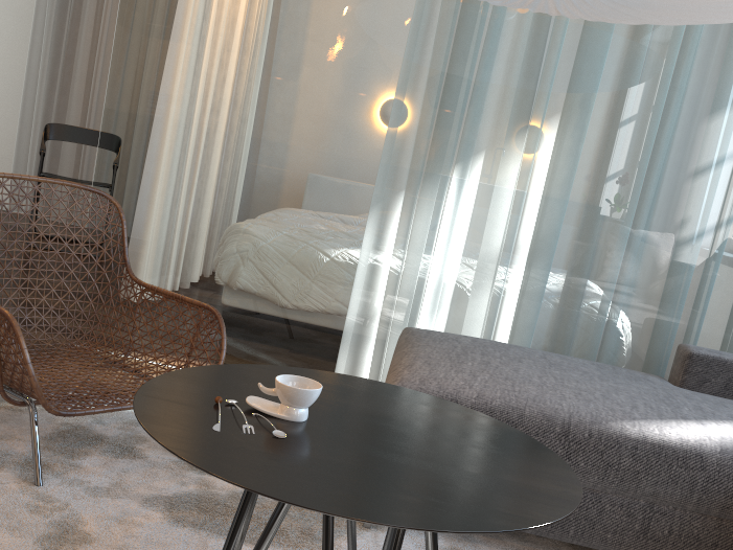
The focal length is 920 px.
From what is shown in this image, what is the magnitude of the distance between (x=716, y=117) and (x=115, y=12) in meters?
4.53

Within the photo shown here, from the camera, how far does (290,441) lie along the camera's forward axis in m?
1.61

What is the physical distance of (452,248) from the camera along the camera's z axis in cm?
351

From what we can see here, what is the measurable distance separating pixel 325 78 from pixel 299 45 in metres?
0.16

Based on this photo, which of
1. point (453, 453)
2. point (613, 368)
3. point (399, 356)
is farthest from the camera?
point (613, 368)

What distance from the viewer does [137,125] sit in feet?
11.7

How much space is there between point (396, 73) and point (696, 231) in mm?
1236

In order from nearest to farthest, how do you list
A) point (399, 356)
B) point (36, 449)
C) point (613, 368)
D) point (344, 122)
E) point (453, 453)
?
point (453, 453) < point (36, 449) < point (399, 356) < point (613, 368) < point (344, 122)

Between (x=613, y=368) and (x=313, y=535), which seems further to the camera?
(x=613, y=368)

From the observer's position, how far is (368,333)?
3.57 metres

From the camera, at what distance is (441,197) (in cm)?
349

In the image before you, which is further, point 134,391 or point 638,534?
point 134,391

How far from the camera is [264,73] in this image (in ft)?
11.5

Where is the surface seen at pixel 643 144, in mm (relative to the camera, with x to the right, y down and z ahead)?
(997, -467, 3404)

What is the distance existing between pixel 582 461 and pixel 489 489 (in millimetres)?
890

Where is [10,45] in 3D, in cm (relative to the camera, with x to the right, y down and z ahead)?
(-267, -172, 691)

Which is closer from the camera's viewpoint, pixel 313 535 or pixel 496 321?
pixel 313 535

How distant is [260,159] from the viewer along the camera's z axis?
3532mm

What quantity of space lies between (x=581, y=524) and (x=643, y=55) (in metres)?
1.77

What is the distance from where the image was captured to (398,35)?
3.43 m

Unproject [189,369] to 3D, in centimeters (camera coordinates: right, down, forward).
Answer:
(-37, 20, 193)

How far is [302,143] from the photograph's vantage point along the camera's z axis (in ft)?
11.5

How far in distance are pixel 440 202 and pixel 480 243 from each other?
21 cm
